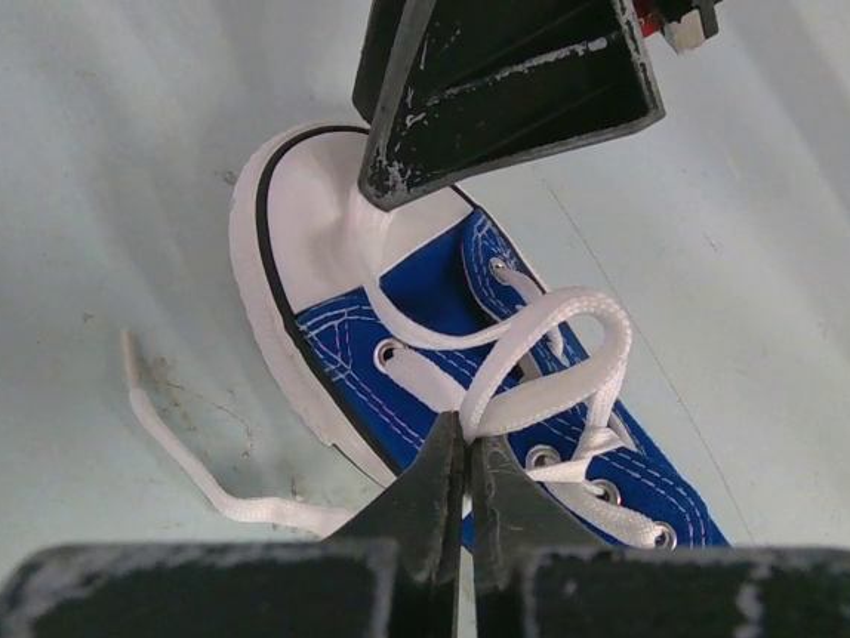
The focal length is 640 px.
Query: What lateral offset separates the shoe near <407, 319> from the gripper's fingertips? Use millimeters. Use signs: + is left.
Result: +17
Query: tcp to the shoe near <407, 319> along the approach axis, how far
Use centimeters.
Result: 3.6
